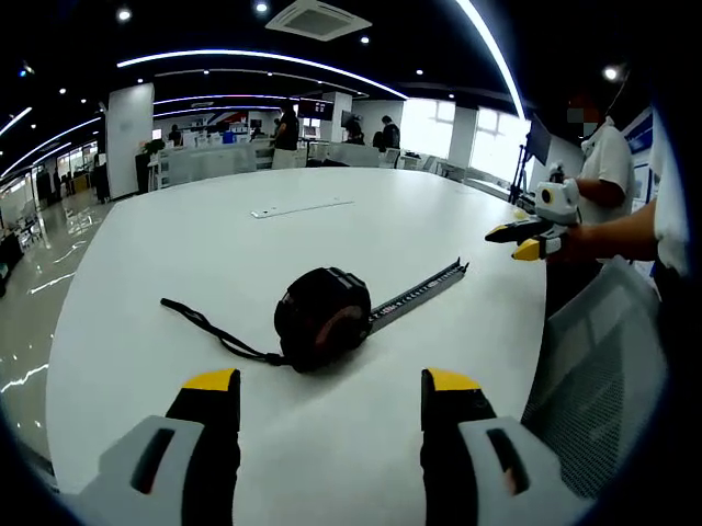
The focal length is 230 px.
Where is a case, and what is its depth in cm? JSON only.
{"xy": [321, 316], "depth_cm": 16.6}
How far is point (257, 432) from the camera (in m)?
0.14
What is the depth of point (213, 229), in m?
0.42
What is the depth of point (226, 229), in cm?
42.4
